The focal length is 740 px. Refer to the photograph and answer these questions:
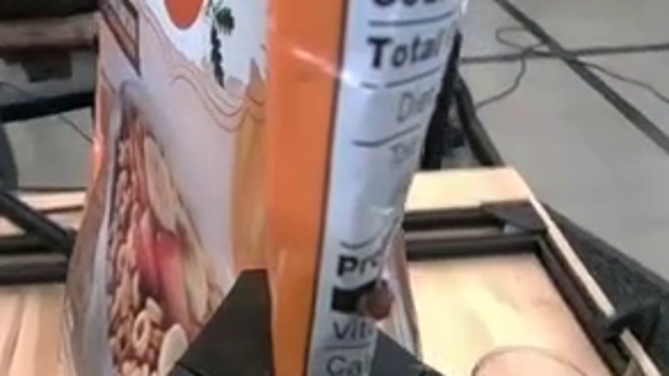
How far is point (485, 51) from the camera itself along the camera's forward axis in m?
4.08

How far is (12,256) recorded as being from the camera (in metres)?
0.86

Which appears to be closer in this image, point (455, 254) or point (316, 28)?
point (316, 28)

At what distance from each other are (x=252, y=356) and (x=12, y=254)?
885 millimetres

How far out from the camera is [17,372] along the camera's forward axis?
0.72 m

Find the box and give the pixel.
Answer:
(250, 37)

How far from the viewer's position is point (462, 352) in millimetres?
791

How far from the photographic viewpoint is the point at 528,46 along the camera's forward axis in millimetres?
4172

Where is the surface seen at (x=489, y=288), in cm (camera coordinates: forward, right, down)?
(88.0, 17.2, 11.4)

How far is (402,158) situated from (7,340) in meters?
0.79

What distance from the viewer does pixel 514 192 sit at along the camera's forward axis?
3.383 ft

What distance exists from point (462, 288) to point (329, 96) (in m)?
0.84

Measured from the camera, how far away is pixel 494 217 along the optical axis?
967 mm

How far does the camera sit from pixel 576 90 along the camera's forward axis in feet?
12.17

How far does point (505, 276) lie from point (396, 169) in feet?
2.83

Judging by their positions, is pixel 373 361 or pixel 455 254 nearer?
pixel 373 361

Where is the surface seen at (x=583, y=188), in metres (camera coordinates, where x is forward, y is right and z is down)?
(2.978, 0.926, -0.001)

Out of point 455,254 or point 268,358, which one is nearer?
point 268,358
